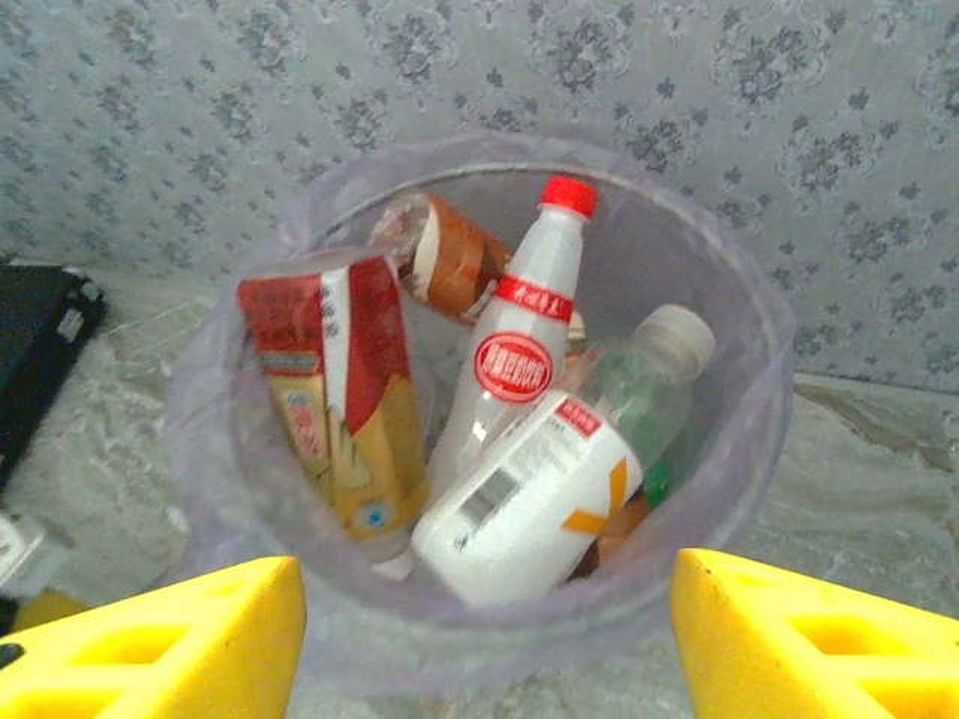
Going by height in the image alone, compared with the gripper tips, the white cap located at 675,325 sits higher.
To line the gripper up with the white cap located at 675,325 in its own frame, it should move 3.9in to the right and 1.6in down.
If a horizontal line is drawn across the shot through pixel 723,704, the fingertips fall above it.
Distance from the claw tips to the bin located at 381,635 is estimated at 5.4in.
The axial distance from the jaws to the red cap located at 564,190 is 10.2in.
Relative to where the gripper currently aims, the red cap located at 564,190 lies 1.8in to the right and 0.8in up.
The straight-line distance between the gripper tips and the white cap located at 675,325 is 9.4in.
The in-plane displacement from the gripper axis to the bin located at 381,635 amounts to 1.5in to the left and 4.2in down.
